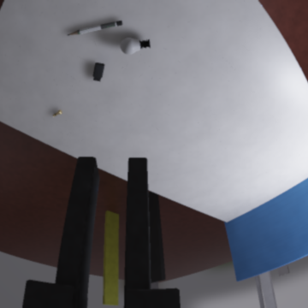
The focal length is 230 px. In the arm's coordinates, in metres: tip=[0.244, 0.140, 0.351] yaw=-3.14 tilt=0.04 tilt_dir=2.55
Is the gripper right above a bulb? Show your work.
Bulb: pixel (133, 45)
Going straight down, the gripper lands at: (122, 24)
Offset right in the picture ≈ 0.017 m
Offset up in the picture ≈ -0.029 m
Picture right, in the arm's axes = (cos(yaw), sin(yaw)) = (cos(-3.14), sin(-3.14)) = (-1.000, -0.002)
Picture up, in the arm's axes = (-sin(yaw), cos(yaw)) = (0.002, -1.000)
Move = offset right × picture right + offset up × picture up = 0.017 × (-1.000, -0.002) + (-0.029) × (0.002, -1.000) = (-0.017, 0.029) m
Goal = tip + move = (0.244, 0.140) + (-0.017, 0.029) = (0.227, 0.169) m
Distance to move = √((-0.017)² + 0.029²) = 0.034 m
Lined up (within 0.02 m)? 0.034 ≥ 0.02, so no
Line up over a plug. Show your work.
Plug: pixel (98, 71)
Going straight down, the gripper lands at: (122, 24)
Offset right in the picture ≈ -0.046 m
Offset up in the picture ≈ -0.085 m
Picture right, in the arm's axes = (cos(yaw), sin(yaw)) = (cos(-3.14), sin(-3.14)) = (-1.000, -0.002)
Picture up, in the arm's axes = (-sin(yaw), cos(yaw)) = (0.002, -1.000)
Move = offset right × picture right + offset up × picture up = -0.046 × (-1.000, -0.002) + (-0.085) × (0.002, -1.000) = (0.046, 0.085) m
Goal = tip + move = (0.244, 0.140) + (0.046, 0.085) = (0.290, 0.225) m
Distance to move = √(0.046² + 0.085²) = 0.097 m
Lined up already (within 0.02 m)? 0.097 ≥ 0.02, so no
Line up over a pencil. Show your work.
Pencil: pixel (97, 27)
Going straight down, the gripper lands at: (122, 24)
Offset right in the picture ≈ -0.043 m
Offset up in the picture ≈ -0.001 m
Picture right, in the arm's axes = (cos(yaw), sin(yaw)) = (cos(-3.14), sin(-3.14)) = (-1.000, -0.002)
Picture up, in the arm's axes = (-sin(yaw), cos(yaw)) = (0.002, -1.000)
Move = offset right × picture right + offset up × picture up = -0.043 × (-1.000, -0.002) + (-0.001) × (0.002, -1.000) = (0.043, 0.001) m
Goal = tip + move = (0.244, 0.140) + (0.043, 0.001) = (0.287, 0.141) m
Distance to move = √(0.043² + 0.001²) = 0.043 m
Lined up already (within 0.02 m)? 0.043 ≥ 0.02, so no
